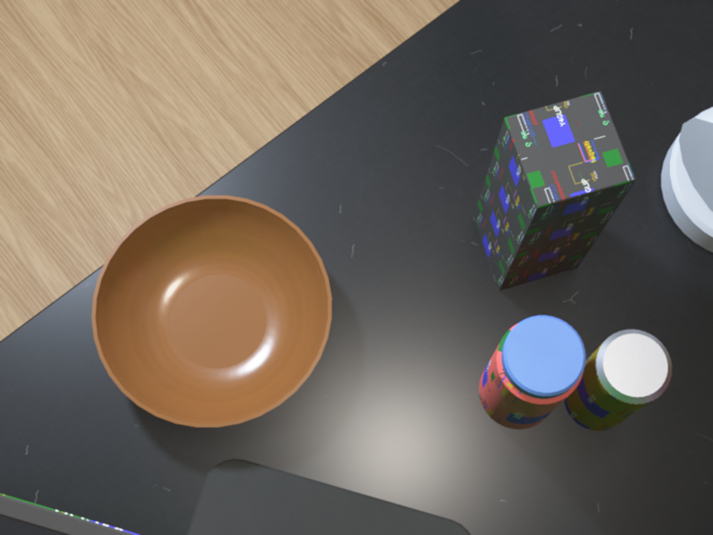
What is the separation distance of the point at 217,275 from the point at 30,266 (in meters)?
0.928

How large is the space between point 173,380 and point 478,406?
24.7cm

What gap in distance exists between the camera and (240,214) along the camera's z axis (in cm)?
91.9

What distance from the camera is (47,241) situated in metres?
1.784

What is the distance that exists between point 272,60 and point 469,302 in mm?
1044

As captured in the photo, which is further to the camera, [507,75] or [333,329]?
[507,75]

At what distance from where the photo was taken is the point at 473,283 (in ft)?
3.076

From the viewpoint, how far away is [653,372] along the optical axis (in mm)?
780

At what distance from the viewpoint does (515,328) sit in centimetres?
78.1

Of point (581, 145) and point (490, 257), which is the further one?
point (490, 257)

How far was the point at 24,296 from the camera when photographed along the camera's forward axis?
1758 mm

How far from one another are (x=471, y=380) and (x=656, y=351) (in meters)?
0.177

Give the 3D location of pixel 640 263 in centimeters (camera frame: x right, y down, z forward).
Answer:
(23.9, -0.3, 94.3)

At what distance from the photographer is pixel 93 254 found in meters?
1.779

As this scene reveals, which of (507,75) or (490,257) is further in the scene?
(507,75)

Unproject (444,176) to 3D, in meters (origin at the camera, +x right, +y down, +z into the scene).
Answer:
(0.076, -0.078, 0.965)

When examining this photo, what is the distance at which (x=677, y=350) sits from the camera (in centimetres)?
92.2
